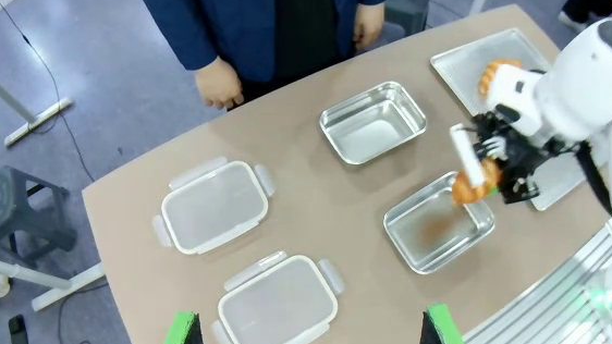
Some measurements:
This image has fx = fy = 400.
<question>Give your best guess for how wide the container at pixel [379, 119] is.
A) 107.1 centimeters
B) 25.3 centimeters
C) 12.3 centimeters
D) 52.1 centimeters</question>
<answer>C</answer>
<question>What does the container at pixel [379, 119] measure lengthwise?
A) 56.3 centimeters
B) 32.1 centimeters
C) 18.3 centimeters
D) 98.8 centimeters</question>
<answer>C</answer>
